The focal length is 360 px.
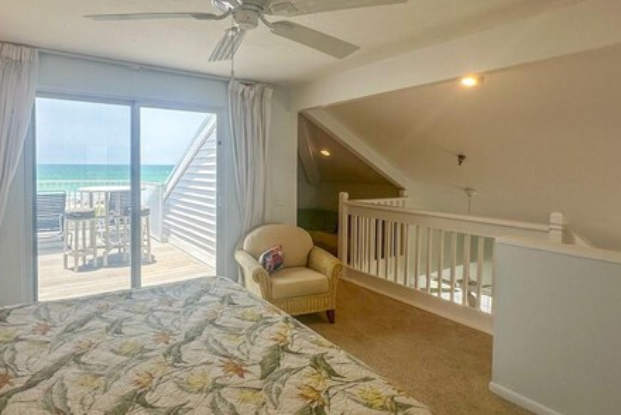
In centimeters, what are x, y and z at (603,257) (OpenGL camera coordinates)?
(150, -24, -205)

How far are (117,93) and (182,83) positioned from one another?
2.06 feet

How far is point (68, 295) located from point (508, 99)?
419 centimetres

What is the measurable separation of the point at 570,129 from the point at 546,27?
4.10ft

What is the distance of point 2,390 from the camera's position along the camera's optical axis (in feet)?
3.91

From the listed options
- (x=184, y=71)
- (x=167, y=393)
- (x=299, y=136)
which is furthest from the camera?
(x=299, y=136)

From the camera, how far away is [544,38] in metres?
2.17

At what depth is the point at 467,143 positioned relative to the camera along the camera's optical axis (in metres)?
3.85

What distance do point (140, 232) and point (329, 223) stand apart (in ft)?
11.4

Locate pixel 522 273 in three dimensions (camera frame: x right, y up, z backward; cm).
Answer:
(127, -38, -235)

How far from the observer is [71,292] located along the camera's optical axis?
10.3 ft

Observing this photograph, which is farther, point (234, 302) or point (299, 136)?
point (299, 136)

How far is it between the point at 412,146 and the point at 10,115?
4010 mm

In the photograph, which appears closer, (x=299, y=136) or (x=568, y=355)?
(x=568, y=355)

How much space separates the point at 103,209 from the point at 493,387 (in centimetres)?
338

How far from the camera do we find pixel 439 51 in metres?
2.65

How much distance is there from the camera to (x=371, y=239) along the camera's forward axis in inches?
171

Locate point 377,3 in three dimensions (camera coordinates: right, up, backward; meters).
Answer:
(0.24, 0.75, -1.27)

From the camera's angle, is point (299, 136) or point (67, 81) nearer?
point (67, 81)

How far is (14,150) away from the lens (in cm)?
256

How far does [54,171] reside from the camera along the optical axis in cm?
292

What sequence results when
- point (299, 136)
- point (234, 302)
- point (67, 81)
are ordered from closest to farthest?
point (234, 302) → point (67, 81) → point (299, 136)

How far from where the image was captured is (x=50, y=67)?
2689 mm
